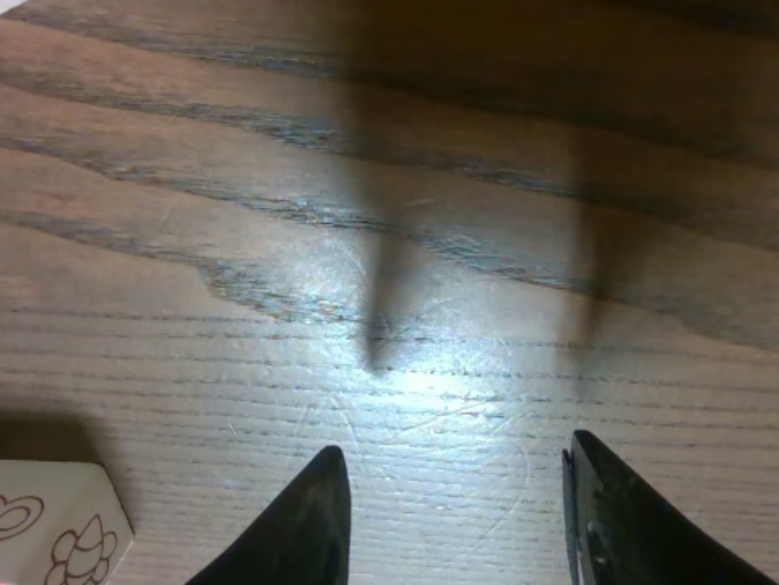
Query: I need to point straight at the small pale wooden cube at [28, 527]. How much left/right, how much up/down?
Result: left: 3.6 inches, then down: 1.0 inches
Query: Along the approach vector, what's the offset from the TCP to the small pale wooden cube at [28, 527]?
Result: 0.4 inches
